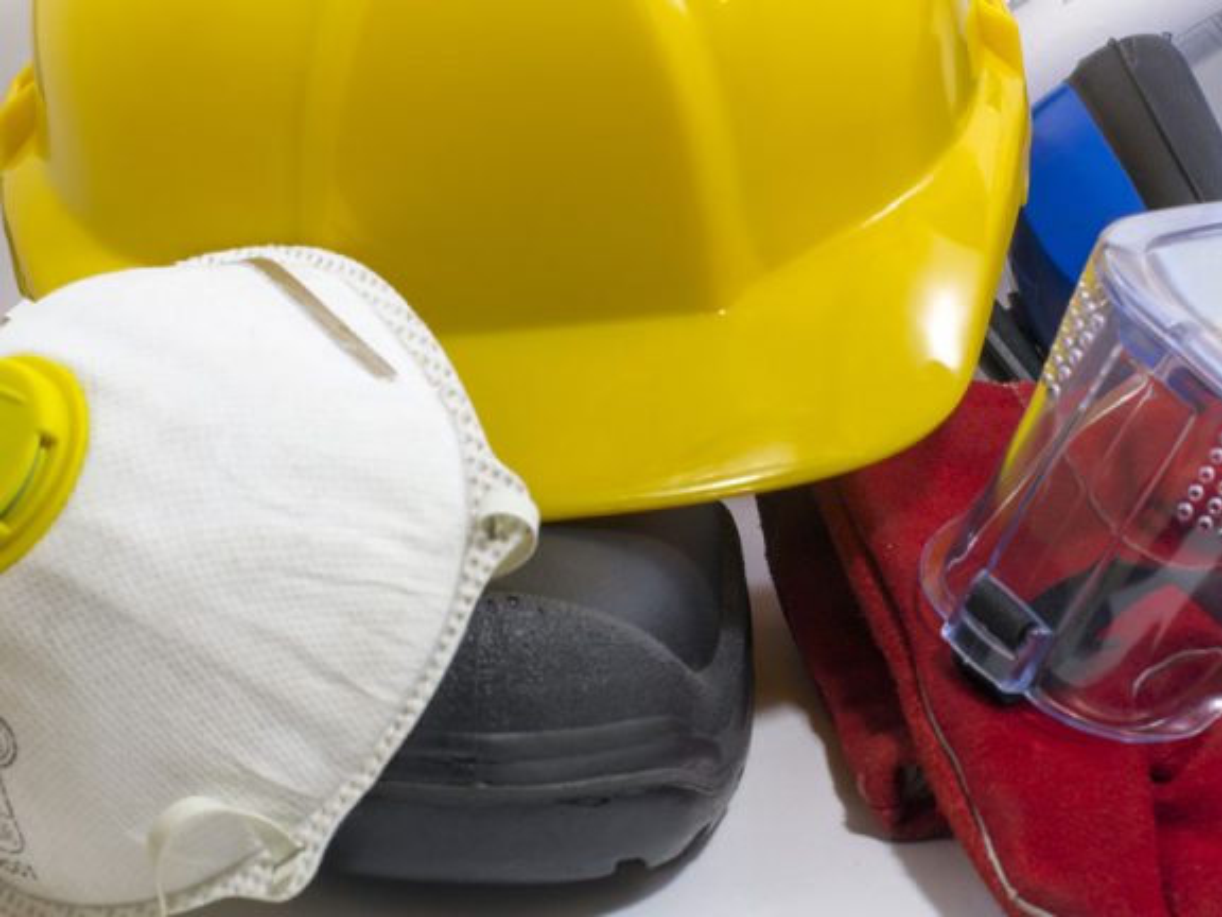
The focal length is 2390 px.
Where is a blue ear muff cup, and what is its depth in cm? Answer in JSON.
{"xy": [1112, 166], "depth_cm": 58.9}
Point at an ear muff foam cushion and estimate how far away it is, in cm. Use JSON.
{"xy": [1159, 124], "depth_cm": 58.6}
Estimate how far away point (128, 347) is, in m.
0.440
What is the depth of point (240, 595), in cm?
42.3
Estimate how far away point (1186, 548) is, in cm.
46.7
